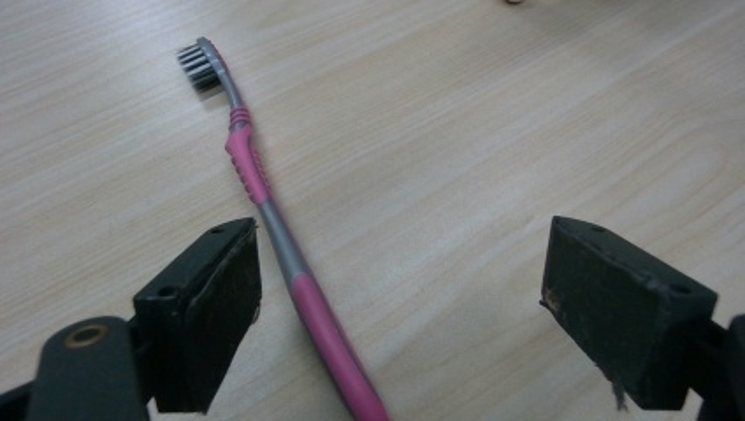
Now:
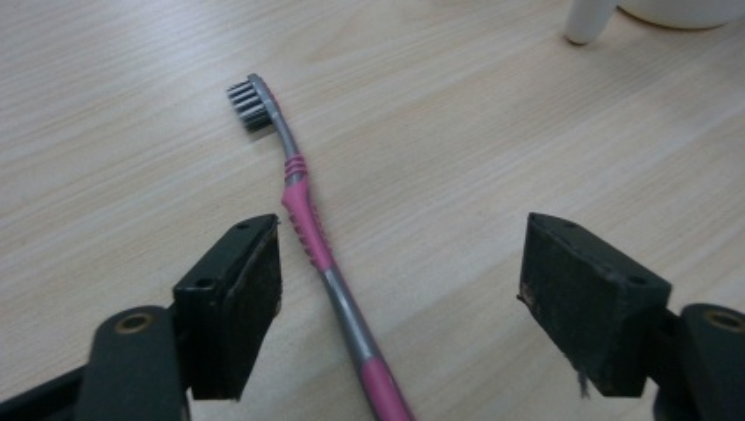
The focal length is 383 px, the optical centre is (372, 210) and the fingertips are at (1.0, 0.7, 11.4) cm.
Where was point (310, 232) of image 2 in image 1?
[249, 171]
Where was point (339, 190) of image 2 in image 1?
[284, 139]
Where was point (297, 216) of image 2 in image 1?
[238, 158]
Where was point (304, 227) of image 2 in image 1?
[244, 166]
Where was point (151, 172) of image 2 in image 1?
[103, 131]
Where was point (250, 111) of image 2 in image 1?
[198, 69]
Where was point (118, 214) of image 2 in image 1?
[70, 170]
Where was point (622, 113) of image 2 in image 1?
[551, 61]
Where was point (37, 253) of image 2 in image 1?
out of view
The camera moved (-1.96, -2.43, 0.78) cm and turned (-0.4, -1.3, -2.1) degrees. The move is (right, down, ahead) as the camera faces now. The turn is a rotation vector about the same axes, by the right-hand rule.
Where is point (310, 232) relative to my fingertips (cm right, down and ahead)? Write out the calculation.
In image 1: (249, 171)
Lens distortion: small
Without the rotation = (249, 171) rotated by (0.4, 1.3, 2.1) degrees = (260, 164)
Shift in y = 164 - 232 = -68 px
Pixels from centre = 164 - 210 = -46 px
Depth = (focal length × move down - pixels from centre × move ahead) / shift = (383 × (-2.43) - (-46) × 0.78) / (-68) = (-930.69 - (-35.88)) / (-68) = -894.81 / (-68) = 13.2 cm
Right of the camera = (x - centre x) × depth / focal length = (310 - 372) × 13.2 / 383 = -2.1 cm
Down from the camera = (y - centre y) × depth / focal length = (232 - 210) × 13.2 / 383 = 0.8 cm
From the fingertips = (right, down, depth) - fingertips = (-2.1, 0.8, 13.2) - (1.0, 0.7, 11.4) = (-3.1, 0.1, 1.8) cm
If I closed now, would that point be between the fingertips? no
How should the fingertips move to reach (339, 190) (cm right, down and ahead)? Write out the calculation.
In image 1: (284, 139)
Lens distortion: small
Without the rotation = (284, 139) rotated by (0.4, 1.3, 2.1) degrees = (296, 134)
Shift in y = 134 - 190 = -56 px
Pixels from centre = 134 - 210 = -76 px
Depth = (focal length × move down - pixels from centre × move ahead) / shift = (383 × (-2.43) - (-76) × 0.78) / (-56) = (-930.69 - (-59.28)) / (-56) = -871.41 / (-56) = 15.6 cm
Right of the camera = (x - centre x) × depth / focal length = (339 - 372) × 15.6 / 383 = -1.3 cm
Down from the camera = (y - centre y) × depth / focal length = (190 - 210) × 15.6 / 383 = -0.8 cm
From the fingertips = (right, down, depth) - fingertips = (-1.3, -0.8, 15.6) - (1.0, 0.7, 11.4) = (-2.3, -1.5, 4.2) cm
If I closed now, would that point be between the fingertips? no
